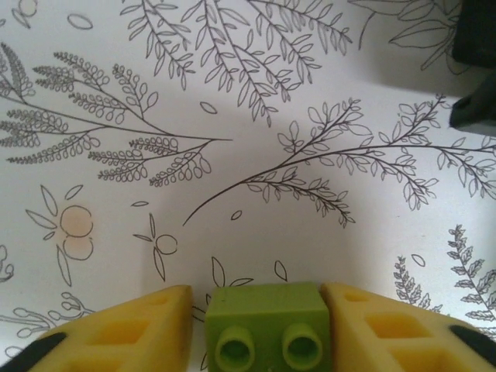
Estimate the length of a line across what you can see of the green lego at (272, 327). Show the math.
Actual span: about 3.2 cm
Edge pixels: (204, 327), (331, 327)
Apparent span = 331 - 204 = 127 px
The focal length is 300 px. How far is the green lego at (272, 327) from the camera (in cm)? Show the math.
Distance from the camera = focal length * actual span / apparent span = 300 * 3.2 / 127 = 7.6 cm
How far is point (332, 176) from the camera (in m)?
0.092
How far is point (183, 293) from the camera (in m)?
0.089
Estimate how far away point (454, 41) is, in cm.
8.8
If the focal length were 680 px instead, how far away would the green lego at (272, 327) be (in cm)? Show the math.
Distance from the camera = focal length * actual span / apparent span = 680 * 3.2 / 127 = 17.1 cm
